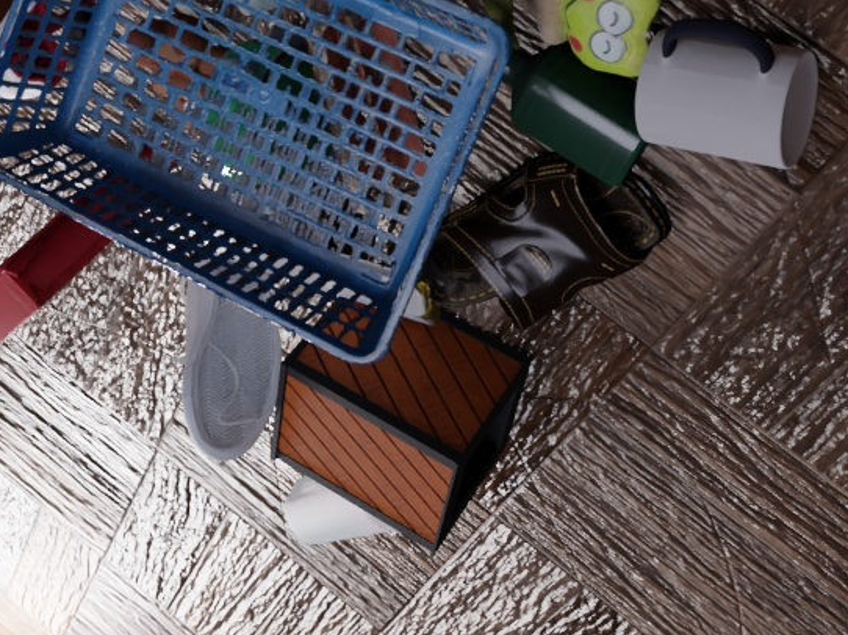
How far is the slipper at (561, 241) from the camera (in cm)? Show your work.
Edge pixels: (429, 298), (643, 179)
Actual span across the view ≈ 19.3 cm
Span in the image = √((643 − 429)² + (298 − 179)²) = 245 px
Focal length ≈ 1440 px
Depth = focal length × actual span / span in the image = 1440 × 19.3 / 245 = 113.4 cm
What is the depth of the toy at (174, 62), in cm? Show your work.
Edge pixels: (131, 30), (219, 125)
Actual span across the view ≈ 11.3 cm
Span in the image = √((219 − 131)² + (125 − 30)²) = 129 px
Depth = focal length × actual span / span in the image = 1440 × 11.3 / 129 = 126.1 cm
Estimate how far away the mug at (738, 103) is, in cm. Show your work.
Edge pixels: (638, 75), (815, 111)
Actual span across the view ≈ 11.8 cm
Span in the image = √((815 − 638)² + (111 − 75)²) = 181 px
Depth = focal length × actual span / span in the image = 1440 × 11.8 / 181 = 93.9 cm
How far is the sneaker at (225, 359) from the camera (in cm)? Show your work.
Edge pixels: (225, 297), (218, 462)
Actual span across the view ≈ 15.1 cm
Span in the image = √((225 − 218)² + (462 − 297)²) = 165 px
Depth = focal length × actual span / span in the image = 1440 × 15.1 / 165 = 131.8 cm
